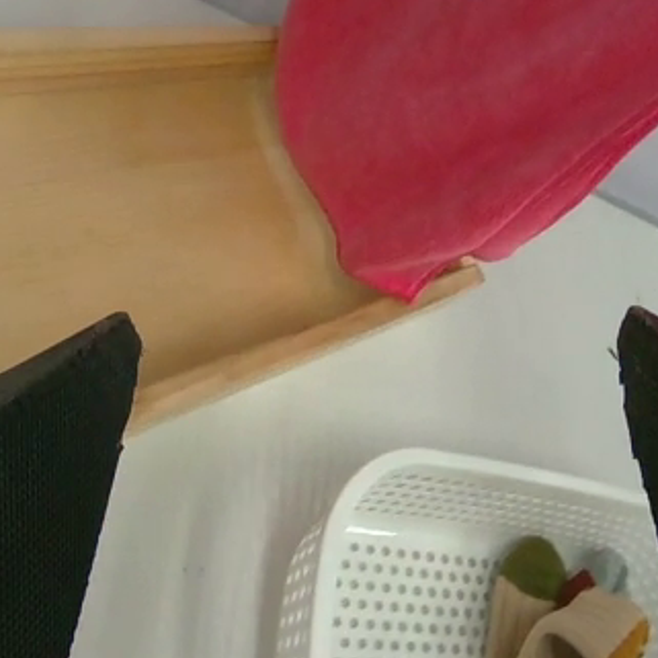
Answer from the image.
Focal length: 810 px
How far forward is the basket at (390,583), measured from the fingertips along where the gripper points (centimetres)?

6.5 cm

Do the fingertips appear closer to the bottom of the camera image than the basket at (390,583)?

no

